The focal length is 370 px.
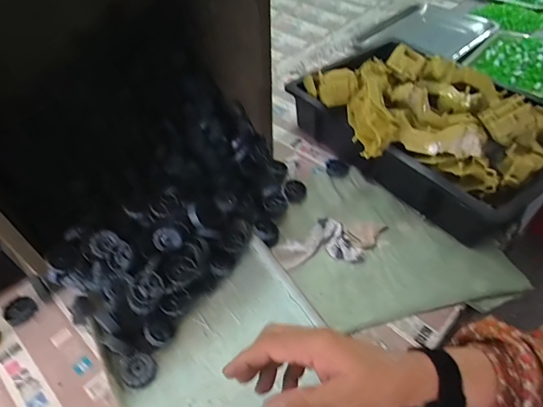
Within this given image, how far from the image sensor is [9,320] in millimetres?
492

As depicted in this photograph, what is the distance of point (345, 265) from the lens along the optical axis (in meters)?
0.538

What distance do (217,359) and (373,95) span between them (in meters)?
0.422

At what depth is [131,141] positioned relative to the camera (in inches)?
25.24

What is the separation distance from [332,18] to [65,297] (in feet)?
3.095

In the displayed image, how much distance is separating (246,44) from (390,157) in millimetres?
281

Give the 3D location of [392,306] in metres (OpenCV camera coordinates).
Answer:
(0.167, 0.142, 0.502)

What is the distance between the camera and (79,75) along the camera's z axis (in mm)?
633

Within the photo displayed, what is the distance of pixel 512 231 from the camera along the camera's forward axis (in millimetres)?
554

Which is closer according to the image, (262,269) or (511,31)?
(262,269)

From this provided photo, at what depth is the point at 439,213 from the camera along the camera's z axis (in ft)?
1.814

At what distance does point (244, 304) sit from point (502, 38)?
803 millimetres

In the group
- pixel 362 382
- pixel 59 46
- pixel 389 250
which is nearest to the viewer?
pixel 362 382

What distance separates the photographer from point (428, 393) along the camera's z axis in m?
0.287

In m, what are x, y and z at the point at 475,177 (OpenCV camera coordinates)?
(0.286, -0.035, 0.519)

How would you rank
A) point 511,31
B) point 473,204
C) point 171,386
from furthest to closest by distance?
point 511,31, point 473,204, point 171,386

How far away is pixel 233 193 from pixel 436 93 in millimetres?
368

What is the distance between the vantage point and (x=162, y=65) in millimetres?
668

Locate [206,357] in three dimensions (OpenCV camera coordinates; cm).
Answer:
(-8.2, 19.6, 45.5)

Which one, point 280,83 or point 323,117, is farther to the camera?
point 280,83

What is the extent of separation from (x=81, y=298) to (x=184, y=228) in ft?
0.537

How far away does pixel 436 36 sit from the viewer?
97.3 cm

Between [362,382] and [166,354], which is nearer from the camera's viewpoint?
[362,382]
